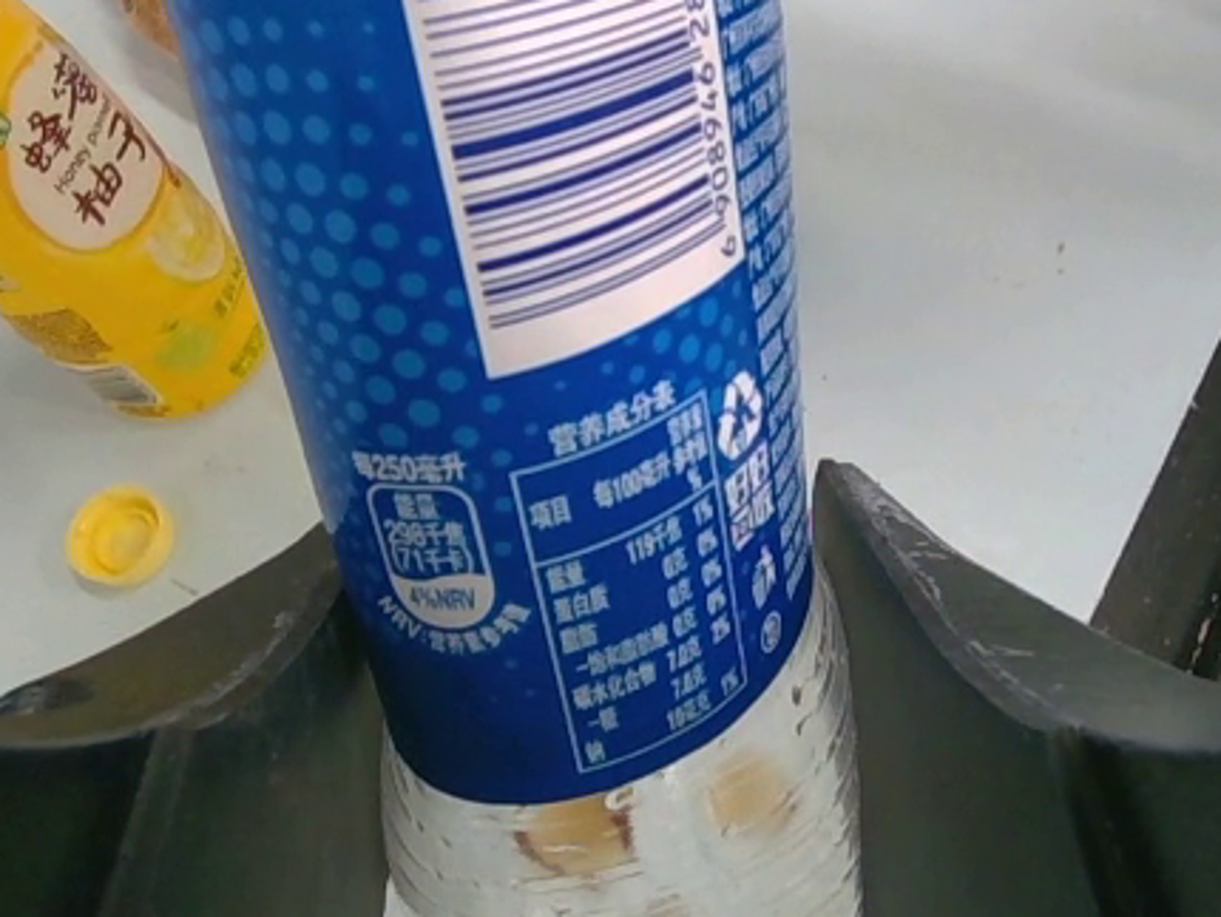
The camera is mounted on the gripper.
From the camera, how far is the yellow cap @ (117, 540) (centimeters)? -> about 34.7 cm
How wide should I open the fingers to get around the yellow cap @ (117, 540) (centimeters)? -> about 3.3 cm
